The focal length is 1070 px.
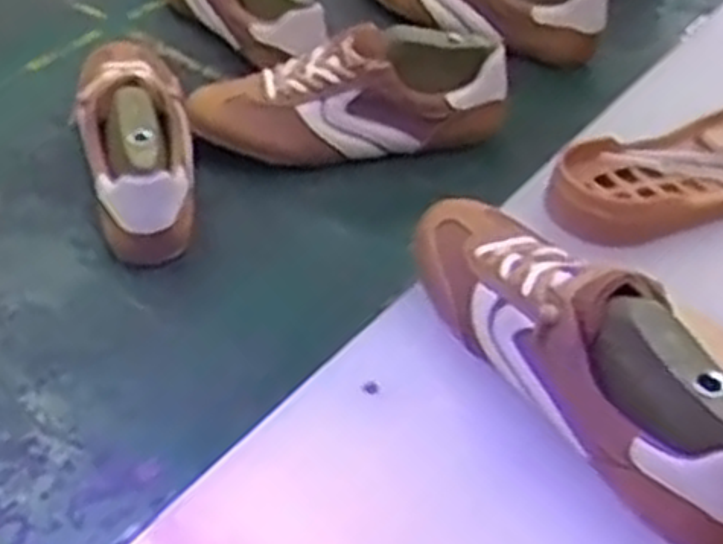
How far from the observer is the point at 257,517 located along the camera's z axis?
0.535m

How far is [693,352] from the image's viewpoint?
0.525 metres

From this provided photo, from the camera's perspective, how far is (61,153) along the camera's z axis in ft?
2.753

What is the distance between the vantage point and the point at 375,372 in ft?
2.028

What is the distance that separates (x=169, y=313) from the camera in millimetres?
719

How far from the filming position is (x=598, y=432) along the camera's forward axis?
1.815 ft

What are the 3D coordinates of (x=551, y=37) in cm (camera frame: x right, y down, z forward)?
(16.9, -21.0, 97.6)

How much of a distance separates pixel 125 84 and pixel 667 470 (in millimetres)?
454

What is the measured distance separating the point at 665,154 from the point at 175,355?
364 millimetres

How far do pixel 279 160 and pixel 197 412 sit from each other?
267 mm

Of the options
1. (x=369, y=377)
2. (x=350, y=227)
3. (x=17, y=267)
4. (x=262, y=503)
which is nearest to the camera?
(x=262, y=503)

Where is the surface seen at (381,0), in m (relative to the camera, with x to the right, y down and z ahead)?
(0.019, -0.265, 1.047)

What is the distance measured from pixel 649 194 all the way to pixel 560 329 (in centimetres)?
23.5

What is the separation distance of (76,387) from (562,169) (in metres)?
0.344

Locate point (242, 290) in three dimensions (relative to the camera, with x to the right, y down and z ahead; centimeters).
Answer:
(-8.3, 1.3, 74.7)

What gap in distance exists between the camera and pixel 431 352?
62.7cm

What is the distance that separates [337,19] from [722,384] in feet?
2.173

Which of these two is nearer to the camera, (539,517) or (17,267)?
(539,517)

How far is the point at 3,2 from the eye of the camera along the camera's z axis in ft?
3.433

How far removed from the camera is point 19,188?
0.797 meters

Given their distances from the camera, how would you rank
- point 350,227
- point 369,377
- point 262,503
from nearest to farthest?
1. point 262,503
2. point 369,377
3. point 350,227

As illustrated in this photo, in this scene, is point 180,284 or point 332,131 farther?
point 332,131

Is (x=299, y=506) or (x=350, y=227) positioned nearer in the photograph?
(x=299, y=506)
